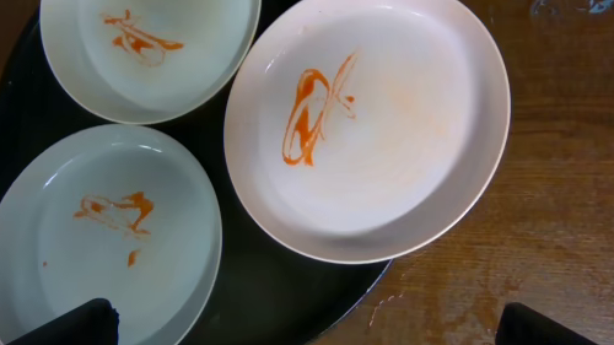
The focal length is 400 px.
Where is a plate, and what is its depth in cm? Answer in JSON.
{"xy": [366, 125], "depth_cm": 27.1}
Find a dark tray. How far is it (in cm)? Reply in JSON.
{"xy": [285, 295], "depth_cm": 28.1}
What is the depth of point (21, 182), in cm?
30.7
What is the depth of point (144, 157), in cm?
31.0
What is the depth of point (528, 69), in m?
0.272
